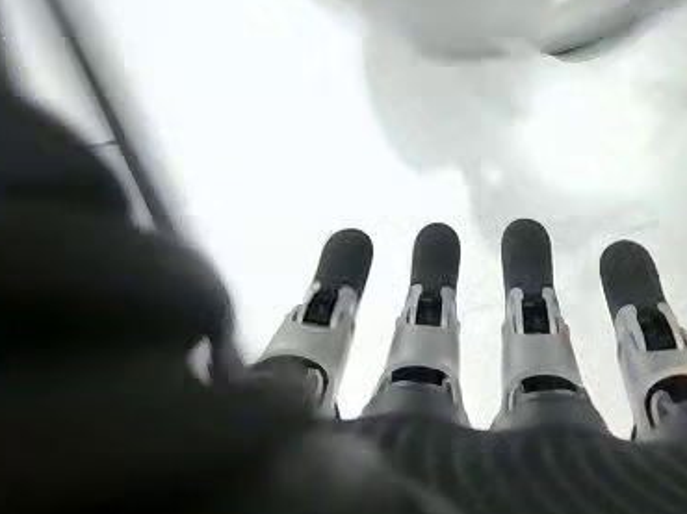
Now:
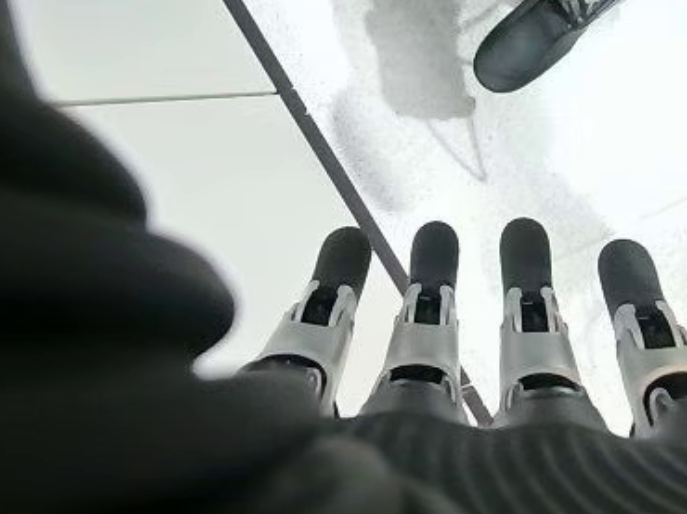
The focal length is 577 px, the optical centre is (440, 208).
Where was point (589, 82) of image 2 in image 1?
[421, 194]
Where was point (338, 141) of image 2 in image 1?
[182, 195]
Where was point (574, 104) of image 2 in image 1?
[405, 210]
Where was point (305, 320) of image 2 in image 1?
on the gripper
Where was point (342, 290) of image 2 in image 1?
on the gripper
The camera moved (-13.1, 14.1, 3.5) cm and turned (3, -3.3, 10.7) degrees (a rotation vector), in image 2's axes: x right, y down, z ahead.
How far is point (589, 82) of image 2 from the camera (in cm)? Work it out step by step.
In image 1: (421, 194)
Lens distortion: small
Corrected for the turn = (421, 194) rotated by (-3, 3.3, -10.7) degrees = (455, 225)
Parallax in y = 225 - 82 = 143 px
Pixels from centre = 225 - 208 = 17 px
Depth = (focal length * move down - pixels from centre * move ahead) / parallax = (577 * 14.1 - 17 * 3.5) / 143 = (8135.7 - 59.5) / 143 = 8076.2 / 143 = 56.5 cm
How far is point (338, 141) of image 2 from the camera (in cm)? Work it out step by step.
In image 1: (182, 195)
Lens distortion: small
Corrected for the turn = (182, 195) rotated by (-3, 3.3, -10.7) degrees = (225, 269)
Parallax in y = 269 - 141 = 128 px
Pixels from centre = 269 - 208 = 61 px
Depth = (focal length * move down - pixels from centre * move ahead) / parallax = (577 * 14.1 - 61 * 3.5) / 128 = (8135.7 - 213.5) / 128 = 7922.2 / 128 = 61.9 cm
